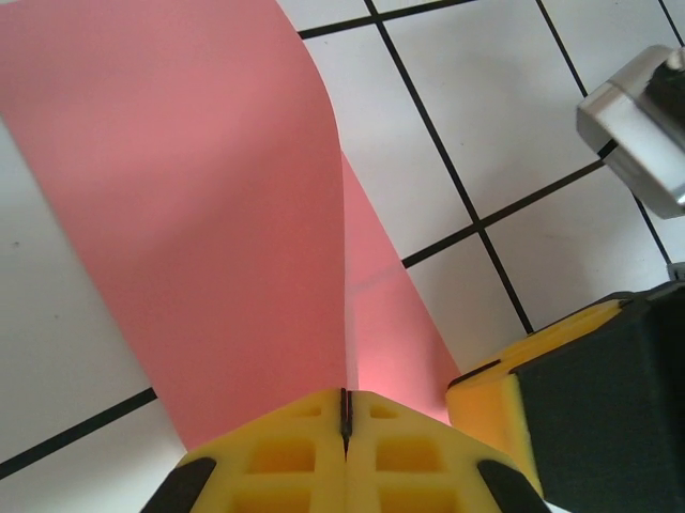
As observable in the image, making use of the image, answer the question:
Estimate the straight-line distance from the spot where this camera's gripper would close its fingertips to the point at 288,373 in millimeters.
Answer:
54

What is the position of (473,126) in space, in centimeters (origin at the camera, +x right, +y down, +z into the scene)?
(6.0, -6.0, 19.0)

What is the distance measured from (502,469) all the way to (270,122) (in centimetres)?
13.6

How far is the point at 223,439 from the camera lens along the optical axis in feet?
0.229

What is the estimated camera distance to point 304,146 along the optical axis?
160 mm

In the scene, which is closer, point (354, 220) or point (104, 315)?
point (104, 315)

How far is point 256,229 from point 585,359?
10.7 cm

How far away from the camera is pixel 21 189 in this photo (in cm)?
12.7

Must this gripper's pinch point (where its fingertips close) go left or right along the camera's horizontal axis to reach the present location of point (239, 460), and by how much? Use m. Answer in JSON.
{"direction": "left", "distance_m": 0.017}

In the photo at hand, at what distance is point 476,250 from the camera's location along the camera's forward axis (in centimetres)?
17.8

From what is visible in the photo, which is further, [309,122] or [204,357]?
[309,122]

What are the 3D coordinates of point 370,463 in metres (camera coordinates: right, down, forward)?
(0.005, 0.031, 0.063)

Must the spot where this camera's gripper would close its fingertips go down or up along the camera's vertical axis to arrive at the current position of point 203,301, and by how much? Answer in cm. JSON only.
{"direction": "up", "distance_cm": 2.0}

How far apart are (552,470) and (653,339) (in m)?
0.044

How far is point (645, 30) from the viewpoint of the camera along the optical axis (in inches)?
9.72

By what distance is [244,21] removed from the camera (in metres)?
0.161

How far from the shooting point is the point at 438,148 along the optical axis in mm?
181

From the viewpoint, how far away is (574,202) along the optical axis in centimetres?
20.3

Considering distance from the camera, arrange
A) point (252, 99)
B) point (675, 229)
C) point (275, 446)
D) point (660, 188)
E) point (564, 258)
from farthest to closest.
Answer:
point (675, 229) → point (564, 258) → point (252, 99) → point (660, 188) → point (275, 446)

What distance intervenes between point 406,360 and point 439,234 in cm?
5.3

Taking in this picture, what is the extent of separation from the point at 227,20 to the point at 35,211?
0.096 meters

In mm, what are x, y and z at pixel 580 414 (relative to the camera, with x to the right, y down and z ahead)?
(62, 40, 108)

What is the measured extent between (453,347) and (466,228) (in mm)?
50

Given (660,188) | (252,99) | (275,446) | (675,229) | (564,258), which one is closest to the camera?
(275,446)

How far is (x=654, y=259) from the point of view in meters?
0.215

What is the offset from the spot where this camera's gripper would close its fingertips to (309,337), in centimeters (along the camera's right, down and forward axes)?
(-1.2, -0.7, 5.5)

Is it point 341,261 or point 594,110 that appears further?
point 341,261
